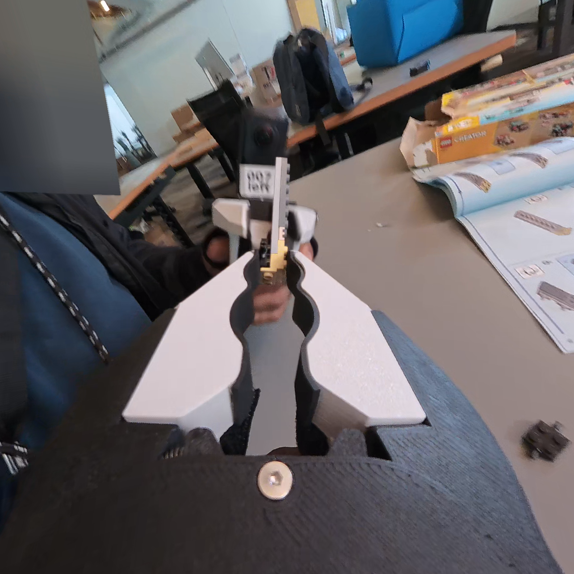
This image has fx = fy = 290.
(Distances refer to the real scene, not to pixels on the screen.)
The distance of pixel column 201, row 119 from pixel column 229, row 116 is about 23.7 cm.
Weighing pixel column 201, row 119 against pixel column 28, row 393 for camera distance, the nearer is pixel column 28, row 393.
From the viewpoint, pixel column 495, row 203 is farther than pixel column 476, row 554 by approximately 29.3 cm.
The 3D distance between pixel column 294, row 129 and pixel column 495, row 203 comes to 91.6 cm.
Seen from the camera, pixel column 229, row 116 lies at a depth of 137.4 cm.
The depth of pixel column 294, row 129 is 108.0 cm.
Along the camera's viewing axis, pixel column 41, row 331 is 19.8 cm out.
